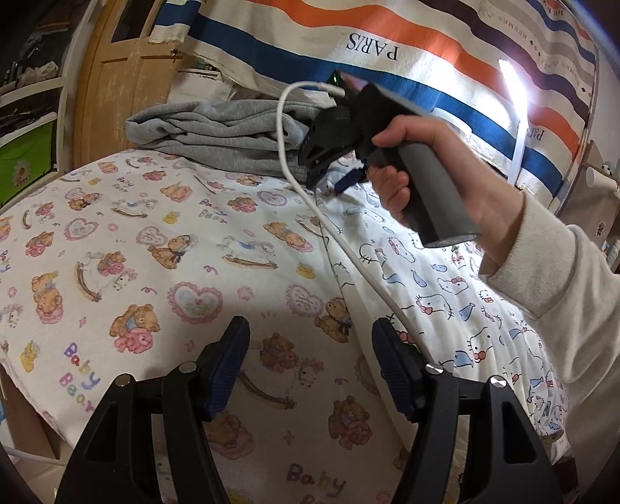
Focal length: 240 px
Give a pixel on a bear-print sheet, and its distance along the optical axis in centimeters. (116, 240), 14.5cm
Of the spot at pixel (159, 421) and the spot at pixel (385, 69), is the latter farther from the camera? yes
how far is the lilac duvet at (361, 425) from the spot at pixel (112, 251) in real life I can't see the lilac duvet here.
